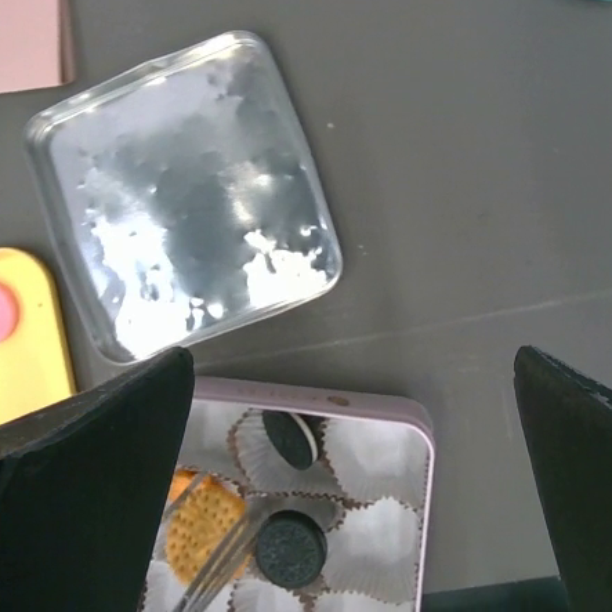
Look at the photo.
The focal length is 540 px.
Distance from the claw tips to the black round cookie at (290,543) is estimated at 230 millimeters.
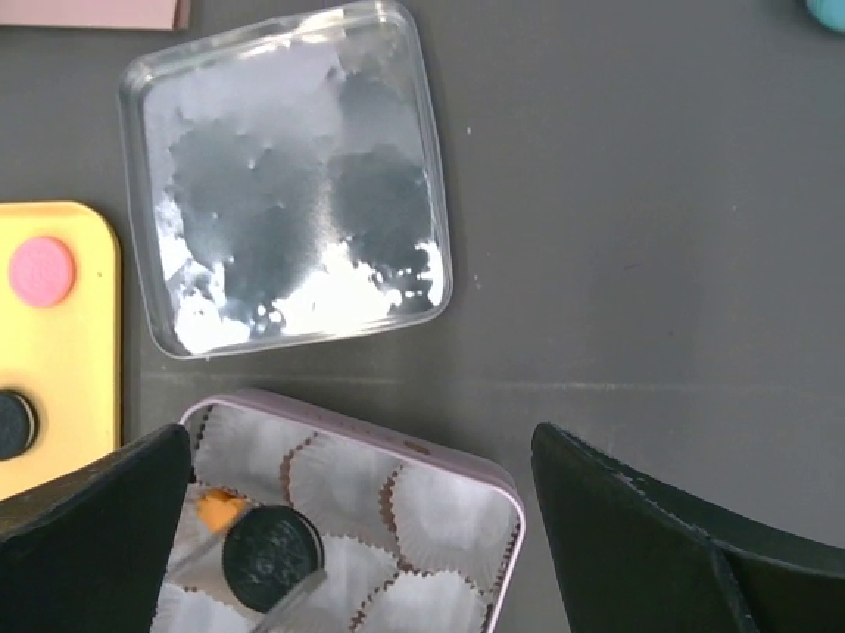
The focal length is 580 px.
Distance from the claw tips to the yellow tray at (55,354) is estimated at 299 millimeters.
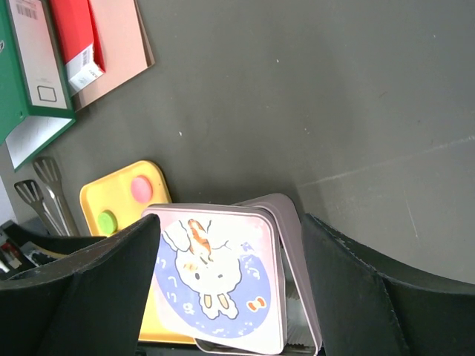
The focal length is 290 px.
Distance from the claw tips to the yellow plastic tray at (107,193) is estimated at 428 millimeters.
